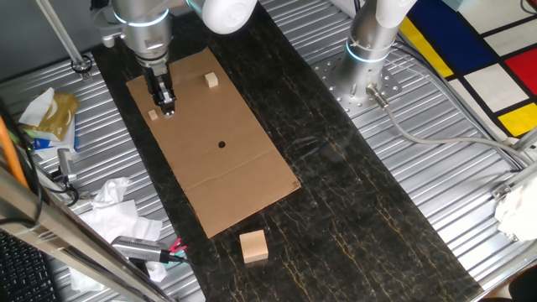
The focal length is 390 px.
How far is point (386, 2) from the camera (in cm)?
87.9
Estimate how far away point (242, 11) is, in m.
0.666
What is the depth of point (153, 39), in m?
0.743
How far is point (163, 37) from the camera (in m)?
0.754
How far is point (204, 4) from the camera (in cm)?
64.1
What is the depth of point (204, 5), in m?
0.641
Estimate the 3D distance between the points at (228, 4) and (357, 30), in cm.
49.3
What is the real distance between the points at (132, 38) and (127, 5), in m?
0.079
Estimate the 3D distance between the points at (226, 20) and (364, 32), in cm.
47.6
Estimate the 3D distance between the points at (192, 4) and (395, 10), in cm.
50.0
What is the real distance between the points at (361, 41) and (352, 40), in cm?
3.4
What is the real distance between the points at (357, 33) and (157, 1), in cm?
55.3
